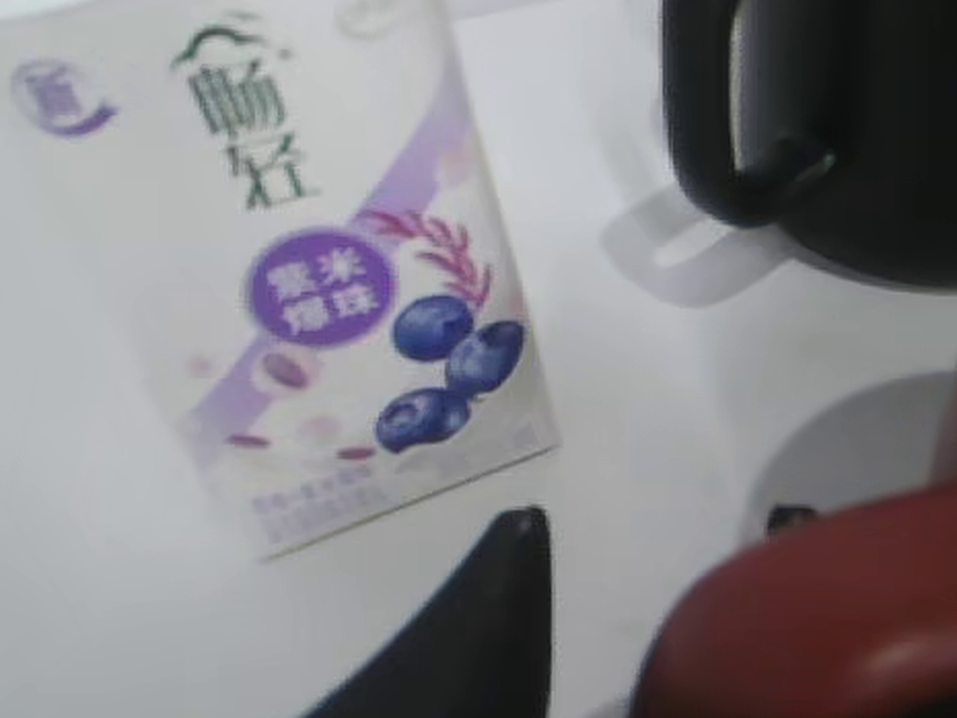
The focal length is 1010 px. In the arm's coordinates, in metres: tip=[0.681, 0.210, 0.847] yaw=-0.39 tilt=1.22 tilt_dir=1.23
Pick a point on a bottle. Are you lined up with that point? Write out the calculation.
Bottle: pixel (221, 87)
Spot straight below the gripper: (673, 713)
Offset right in the image ≈ -0.044 m
Offset up in the image ≈ 0.039 m
Image right, in the arm's axes = (cos(yaw), sin(yaw)) = (cos(-0.39), sin(-0.39)) = (0.925, -0.380)
Image up, in the arm's axes = (-sin(yaw), cos(yaw)) = (0.380, 0.925)
Move = offset right × image right + offset up × image up = -0.044 × (0.925, -0.380) + 0.039 × (0.380, 0.925) = (-0.026, 0.053) m
Goal = tip + move = (0.681, 0.210) + (-0.026, 0.053) = (0.655, 0.263) m
Distance to move = √((-0.026)² + 0.053²) = 0.059 m
Lined up (within 0.02 m)? 0.059 ≥ 0.02, so no
